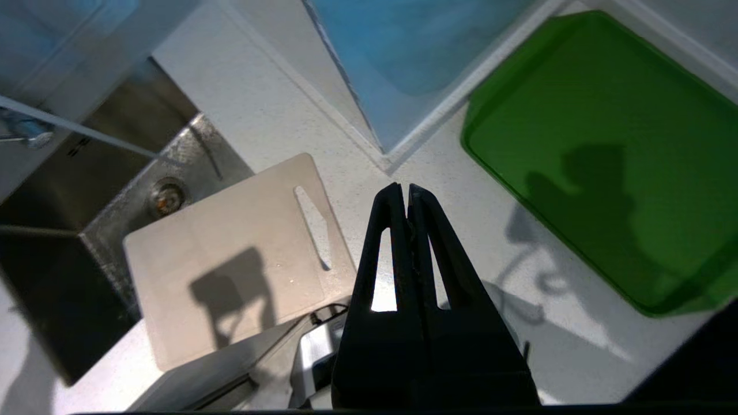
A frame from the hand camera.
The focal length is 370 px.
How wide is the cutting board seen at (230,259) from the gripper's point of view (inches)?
Probably around 10.2 inches.

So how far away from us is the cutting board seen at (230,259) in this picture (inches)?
25.3 inches or so.

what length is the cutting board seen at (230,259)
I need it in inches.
Best guess, 15.3 inches.

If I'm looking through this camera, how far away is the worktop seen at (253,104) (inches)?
It's about 28.3 inches away.

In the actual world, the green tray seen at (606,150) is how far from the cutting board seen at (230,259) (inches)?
Best guess: 25.0 inches.

